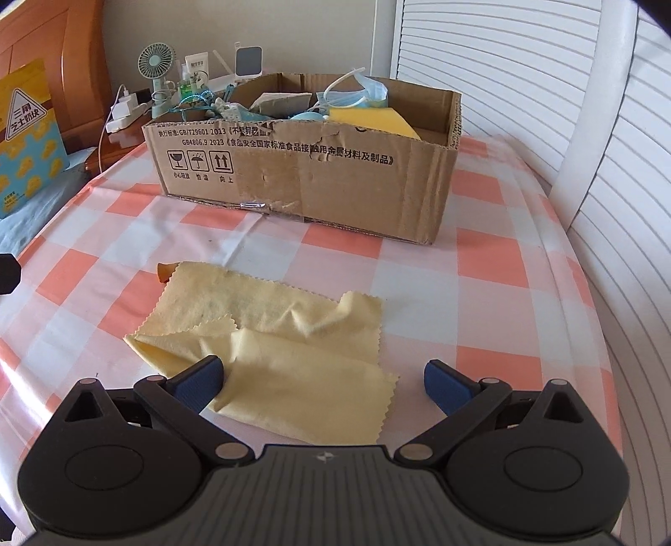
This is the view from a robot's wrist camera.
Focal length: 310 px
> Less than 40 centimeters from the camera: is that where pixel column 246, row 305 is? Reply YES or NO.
YES
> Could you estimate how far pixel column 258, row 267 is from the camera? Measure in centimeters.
I'd estimate 20.5 centimeters.
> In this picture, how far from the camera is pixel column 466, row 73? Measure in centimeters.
Somewhere near 45.8 centimeters.
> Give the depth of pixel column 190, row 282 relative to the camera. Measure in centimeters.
The depth is 19.3 centimeters.
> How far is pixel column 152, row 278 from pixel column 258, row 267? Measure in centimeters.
approx 8.0 centimeters
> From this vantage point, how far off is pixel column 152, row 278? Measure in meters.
Approximately 0.200 meters.
